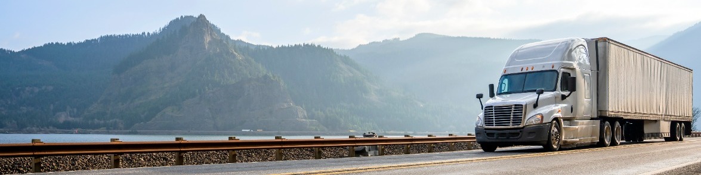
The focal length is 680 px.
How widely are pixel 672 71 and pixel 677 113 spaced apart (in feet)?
6.65

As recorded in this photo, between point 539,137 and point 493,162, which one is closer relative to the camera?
point 493,162

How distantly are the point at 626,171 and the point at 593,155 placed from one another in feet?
18.2

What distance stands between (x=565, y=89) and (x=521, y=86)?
1.31 metres

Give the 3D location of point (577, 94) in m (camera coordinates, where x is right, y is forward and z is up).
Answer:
(7.12, 21.48, -0.23)

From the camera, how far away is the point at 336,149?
25.6 meters

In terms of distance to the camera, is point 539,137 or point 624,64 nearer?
point 539,137

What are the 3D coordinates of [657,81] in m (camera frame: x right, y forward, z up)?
(12.73, 28.38, 0.26)

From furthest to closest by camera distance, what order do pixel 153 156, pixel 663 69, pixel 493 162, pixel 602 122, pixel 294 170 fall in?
pixel 663 69 → pixel 602 122 → pixel 153 156 → pixel 493 162 → pixel 294 170

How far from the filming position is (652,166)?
14.0 metres

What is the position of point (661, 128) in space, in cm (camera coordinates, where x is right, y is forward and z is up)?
(1313, 2883, -172)

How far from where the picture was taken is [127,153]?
1459 centimetres

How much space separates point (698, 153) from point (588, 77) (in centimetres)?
427

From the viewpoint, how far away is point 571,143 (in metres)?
21.1

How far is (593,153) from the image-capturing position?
18859 mm

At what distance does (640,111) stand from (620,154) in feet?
28.9

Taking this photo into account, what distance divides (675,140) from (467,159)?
19.7 meters

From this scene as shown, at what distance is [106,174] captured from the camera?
1180 cm

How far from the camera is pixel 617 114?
2380 cm

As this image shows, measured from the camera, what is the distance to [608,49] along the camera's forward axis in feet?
76.4

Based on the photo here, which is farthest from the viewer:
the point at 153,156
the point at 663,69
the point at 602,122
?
the point at 663,69

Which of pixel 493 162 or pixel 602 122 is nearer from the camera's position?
pixel 493 162

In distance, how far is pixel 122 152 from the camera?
1452cm
